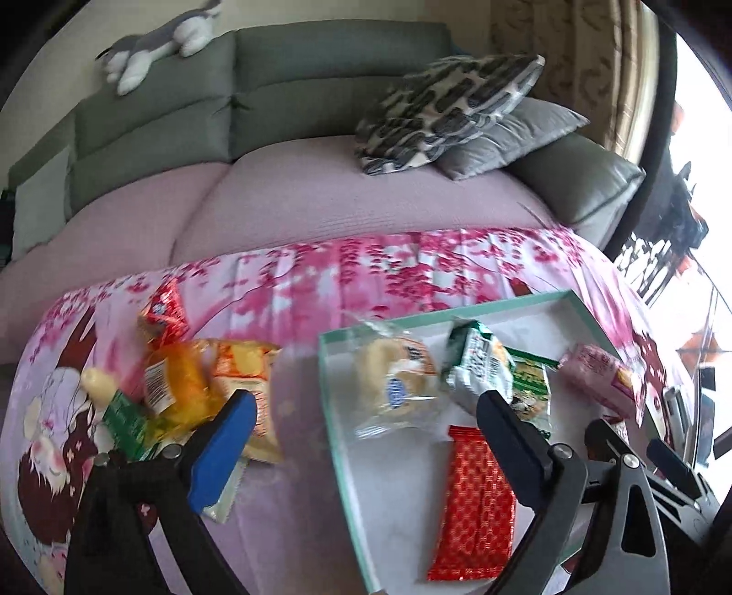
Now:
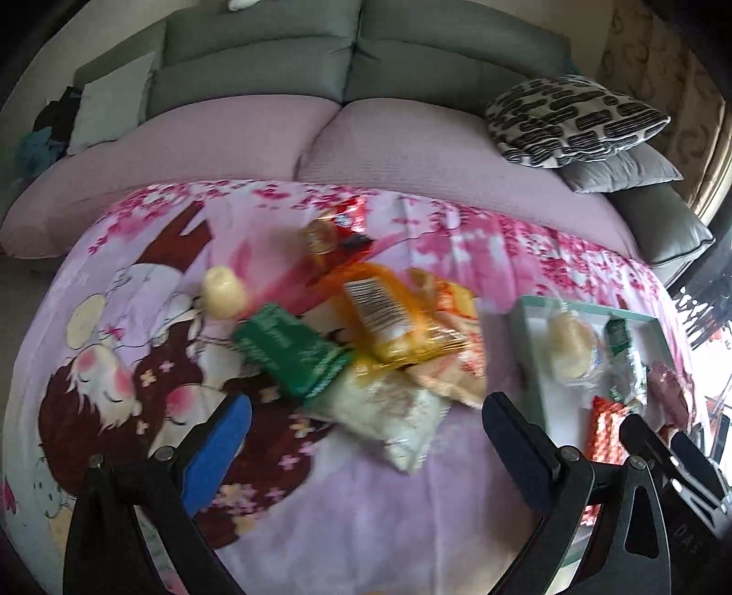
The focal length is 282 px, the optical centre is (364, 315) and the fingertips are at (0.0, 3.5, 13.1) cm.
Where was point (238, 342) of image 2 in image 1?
[105, 423]
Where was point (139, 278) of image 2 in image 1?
[58, 379]
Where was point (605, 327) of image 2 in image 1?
[448, 337]
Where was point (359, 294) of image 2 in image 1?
[148, 378]
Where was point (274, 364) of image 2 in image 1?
[119, 437]
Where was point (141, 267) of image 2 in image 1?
[59, 371]
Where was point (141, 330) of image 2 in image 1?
[62, 421]
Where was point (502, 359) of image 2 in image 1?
[309, 409]
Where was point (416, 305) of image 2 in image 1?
[196, 376]
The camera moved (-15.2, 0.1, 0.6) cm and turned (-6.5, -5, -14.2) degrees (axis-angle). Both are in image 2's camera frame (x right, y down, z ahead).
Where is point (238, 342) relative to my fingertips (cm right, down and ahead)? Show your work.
Same point in image 1: (105, 423)
Lens distortion: too large to triangulate
Depth ≈ 18.3 cm
Right of the camera ≈ -8.9 cm
Down from the camera ≈ 1.9 cm
From the fingertips = (right, down, depth) - fingertips = (-8.9, 1.9, 18.3) - (0.0, 3.5, 13.1) = (-8.9, -1.6, 5.2) cm
Would closing now pinch that exact spot? no
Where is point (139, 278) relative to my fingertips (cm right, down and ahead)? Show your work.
Same point in image 1: (58, 379)
Lens distortion: too large to triangulate
Depth ≈ 21.0 cm
Right of the camera ≈ -22.2 cm
Down from the camera ≈ -3.6 cm
From the fingertips = (right, down, depth) - fingertips = (-22.2, -3.6, 21.0) - (0.0, 3.5, 13.1) = (-22.2, -7.1, 7.9) cm
Would closing now pinch that exact spot? no
